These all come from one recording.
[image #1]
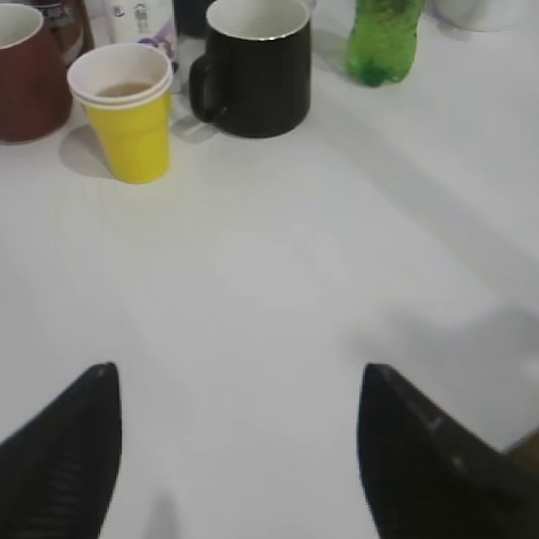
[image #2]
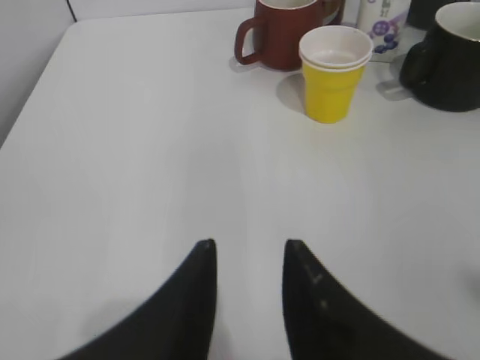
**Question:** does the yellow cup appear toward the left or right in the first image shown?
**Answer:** left

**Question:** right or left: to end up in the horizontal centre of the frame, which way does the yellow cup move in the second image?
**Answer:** left

